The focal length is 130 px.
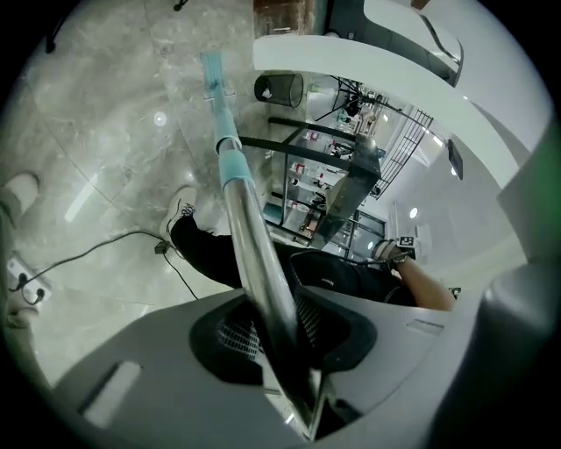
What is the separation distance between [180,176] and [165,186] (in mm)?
88

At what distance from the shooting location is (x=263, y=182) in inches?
55.39

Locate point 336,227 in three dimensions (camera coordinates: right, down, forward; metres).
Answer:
(0.427, 0.029, 0.979)

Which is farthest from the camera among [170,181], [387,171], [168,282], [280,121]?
[387,171]

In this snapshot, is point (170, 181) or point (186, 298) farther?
point (186, 298)

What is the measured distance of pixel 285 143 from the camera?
2.223 feet

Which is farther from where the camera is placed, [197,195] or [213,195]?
[213,195]

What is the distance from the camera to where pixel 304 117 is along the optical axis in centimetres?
87.0

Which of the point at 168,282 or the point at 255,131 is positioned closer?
the point at 168,282

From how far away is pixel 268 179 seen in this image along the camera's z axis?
59.05 inches

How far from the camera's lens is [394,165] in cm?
535.1

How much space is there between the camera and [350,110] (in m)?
3.575

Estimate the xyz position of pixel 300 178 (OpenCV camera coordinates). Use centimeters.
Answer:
(15.3, -36.3, 101.8)

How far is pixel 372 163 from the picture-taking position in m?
0.574

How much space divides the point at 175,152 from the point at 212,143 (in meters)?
0.223

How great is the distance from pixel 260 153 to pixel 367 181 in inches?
36.03

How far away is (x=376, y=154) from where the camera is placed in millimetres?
638

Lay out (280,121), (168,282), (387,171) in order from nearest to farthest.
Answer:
(168,282), (280,121), (387,171)

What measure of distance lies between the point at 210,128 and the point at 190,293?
3.959ft

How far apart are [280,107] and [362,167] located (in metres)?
0.831

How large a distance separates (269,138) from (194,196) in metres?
0.896

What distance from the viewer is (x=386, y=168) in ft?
18.732

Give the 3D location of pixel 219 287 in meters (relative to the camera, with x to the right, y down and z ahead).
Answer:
(-0.719, 0.745, 1.383)
